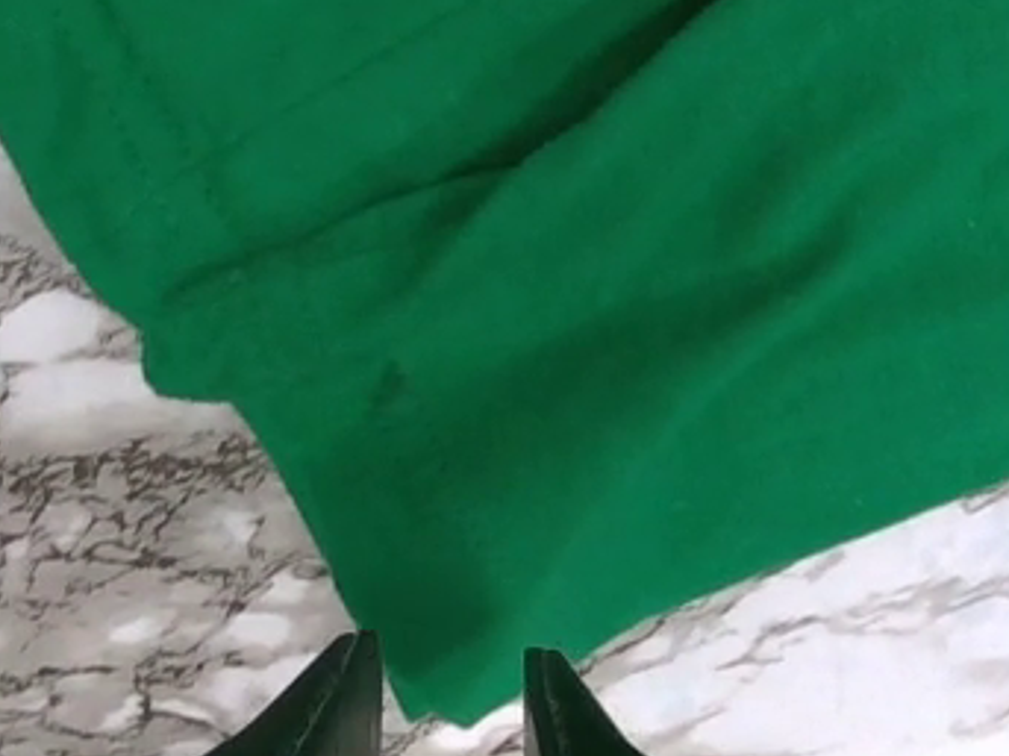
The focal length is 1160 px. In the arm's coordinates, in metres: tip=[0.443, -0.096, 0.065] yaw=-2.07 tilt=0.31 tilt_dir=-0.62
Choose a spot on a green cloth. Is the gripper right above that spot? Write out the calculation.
Green cloth: at (651, 195)
Going straight down, the gripper lands at: (443, 529)
Error right in the image ≈ 0.028 m
Error up in the image ≈ 0.052 m
Image right, in the arm's axes = (cos(yaw), sin(yaw)) = (cos(-2.07), sin(-2.07)) = (-0.479, -0.878)
Image up, in the arm's axes = (-sin(yaw), cos(yaw)) = (0.878, -0.479)
Move = error right * image right + error up * image up = 0.028 * (-0.479, -0.878) + 0.052 * (0.878, -0.479) = (0.032, -0.049) m
Target = tip + move = (0.443, -0.096) + (0.032, -0.049) = (0.475, -0.145) m
Distance to move = sqrt(0.032^2 + (-0.049)^2) = 0.059 m
Lined up (within 0.02 m)? 0.059 >= 0.02, so no
